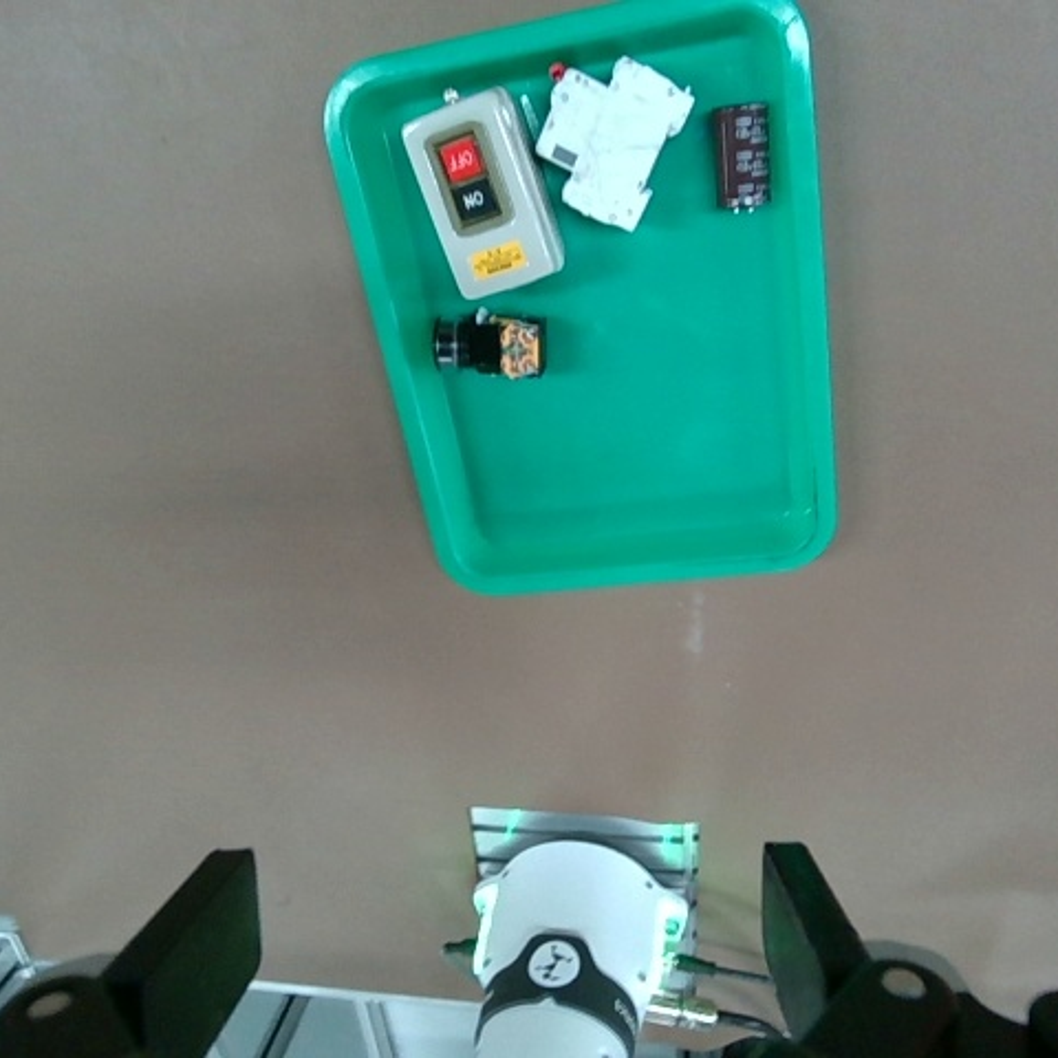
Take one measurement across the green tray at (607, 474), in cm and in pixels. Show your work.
Actual span ~ 26.3 cm
Edge pixels: (372, 313), (824, 277)
Span in the image = sqrt((824 - 372)**2 + (313 - 277)**2) = 453 px
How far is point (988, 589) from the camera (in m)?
0.566
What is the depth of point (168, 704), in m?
0.725
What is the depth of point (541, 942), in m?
0.655
